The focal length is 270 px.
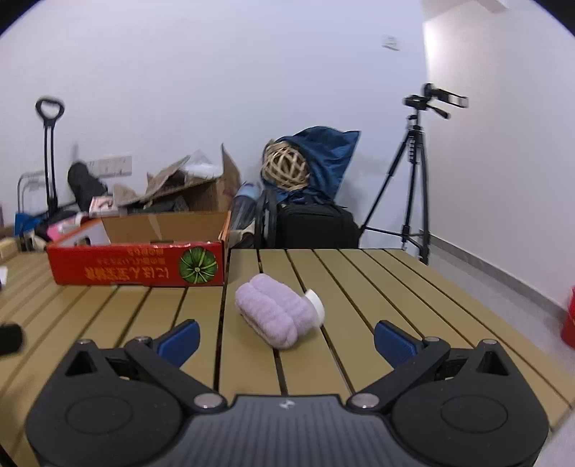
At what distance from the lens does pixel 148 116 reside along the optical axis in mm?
916

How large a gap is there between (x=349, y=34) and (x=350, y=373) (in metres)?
1.387

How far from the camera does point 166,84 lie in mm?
880

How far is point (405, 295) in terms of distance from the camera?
0.399m

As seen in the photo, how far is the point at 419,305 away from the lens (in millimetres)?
366

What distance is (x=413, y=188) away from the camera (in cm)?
92.5

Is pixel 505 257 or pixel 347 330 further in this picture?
pixel 505 257

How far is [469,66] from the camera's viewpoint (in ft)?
5.060

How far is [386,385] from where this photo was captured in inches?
2.42

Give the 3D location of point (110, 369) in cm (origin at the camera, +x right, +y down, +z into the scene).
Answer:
(-5.2, 3.2, 6.1)

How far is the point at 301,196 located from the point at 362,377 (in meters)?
0.778

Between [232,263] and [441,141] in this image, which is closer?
[232,263]

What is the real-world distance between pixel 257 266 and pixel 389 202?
960mm

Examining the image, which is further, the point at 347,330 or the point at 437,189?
the point at 437,189

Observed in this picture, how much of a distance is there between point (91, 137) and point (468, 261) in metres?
2.925

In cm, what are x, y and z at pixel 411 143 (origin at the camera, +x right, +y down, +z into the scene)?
(47.7, -45.6, 89.5)

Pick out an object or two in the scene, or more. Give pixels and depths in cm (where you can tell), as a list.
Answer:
- red bucket (569, 323)
- lilac rolled cloth (275, 311): 26.2 cm

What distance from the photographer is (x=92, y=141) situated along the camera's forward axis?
891 millimetres
